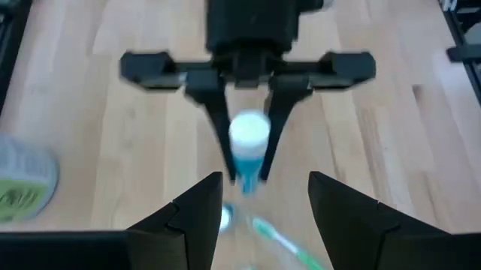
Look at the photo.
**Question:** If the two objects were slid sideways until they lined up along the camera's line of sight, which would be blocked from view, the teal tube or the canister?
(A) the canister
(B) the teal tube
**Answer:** (A)

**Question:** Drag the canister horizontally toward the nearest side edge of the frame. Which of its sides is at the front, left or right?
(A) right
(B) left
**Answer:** (B)

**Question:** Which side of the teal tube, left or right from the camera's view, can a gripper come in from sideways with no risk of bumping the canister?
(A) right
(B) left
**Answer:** (A)

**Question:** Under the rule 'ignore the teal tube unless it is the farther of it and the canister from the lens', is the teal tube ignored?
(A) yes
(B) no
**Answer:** (A)

